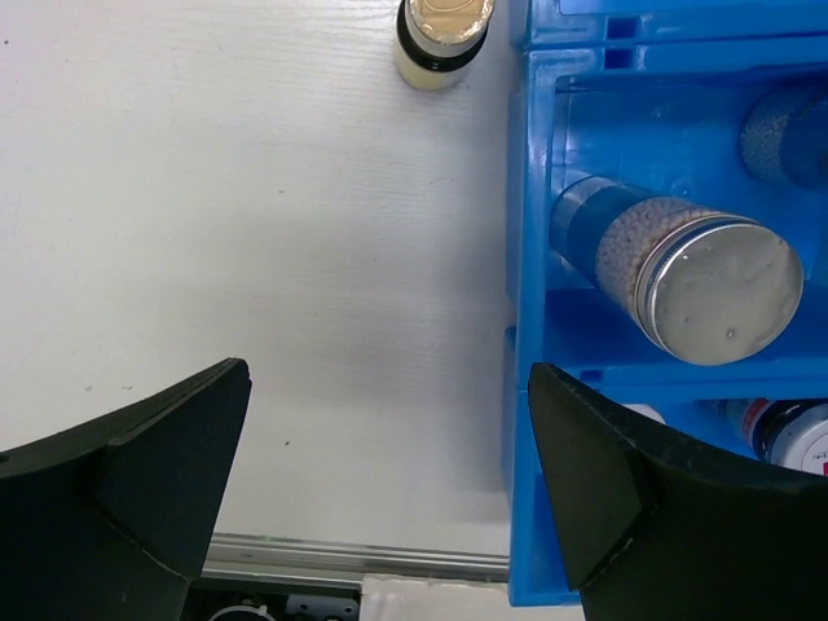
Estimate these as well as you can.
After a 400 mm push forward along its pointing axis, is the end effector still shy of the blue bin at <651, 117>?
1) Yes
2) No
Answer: 2
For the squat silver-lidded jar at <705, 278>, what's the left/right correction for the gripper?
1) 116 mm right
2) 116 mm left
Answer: 1
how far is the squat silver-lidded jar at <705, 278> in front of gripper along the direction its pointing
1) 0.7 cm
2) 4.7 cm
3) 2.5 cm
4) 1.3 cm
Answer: 2
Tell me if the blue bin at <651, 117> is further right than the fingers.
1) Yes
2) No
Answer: 1
